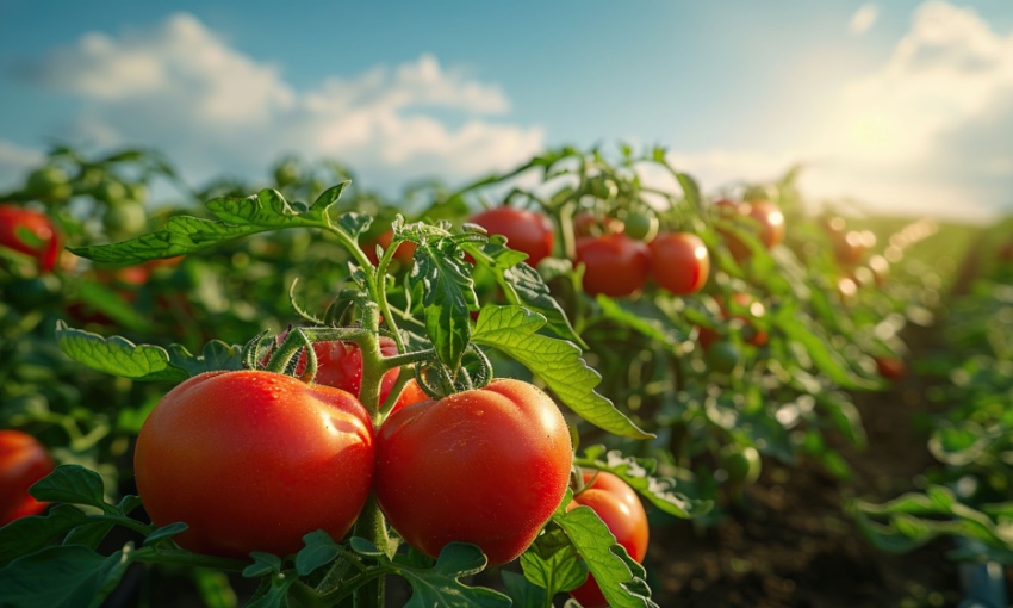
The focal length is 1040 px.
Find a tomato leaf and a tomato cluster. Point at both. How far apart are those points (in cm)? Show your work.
Tomato leaf: at (213, 230), depth ≈ 38.8 cm
Tomato cluster: at (339, 460), depth ≈ 36.3 cm
Gap in the image plane ≈ 9.7 cm
Depth gap = 38.8 − 36.3 = 2.5 cm
Total distance = √(gap in the image plane² + depth gap²) = √(9.7² + 2.5²) = 10.0 cm
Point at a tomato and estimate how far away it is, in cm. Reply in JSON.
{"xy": [255, 461], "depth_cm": 35.5}
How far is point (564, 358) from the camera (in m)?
0.40
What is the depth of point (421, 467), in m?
0.36
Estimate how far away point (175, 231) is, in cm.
38.7
